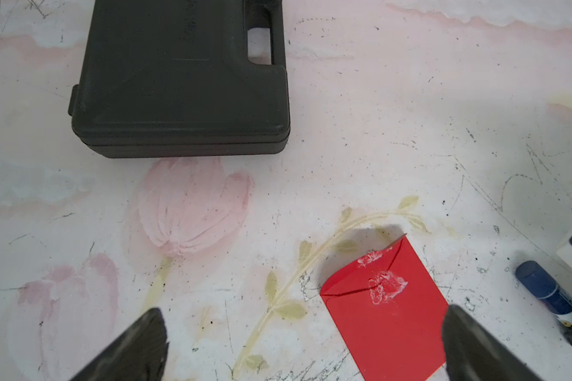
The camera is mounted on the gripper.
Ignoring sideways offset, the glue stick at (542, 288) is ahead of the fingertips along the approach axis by 0.147 m.
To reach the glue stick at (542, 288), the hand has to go right.
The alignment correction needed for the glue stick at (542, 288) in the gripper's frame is 0.244 m to the right and 0.156 m down.
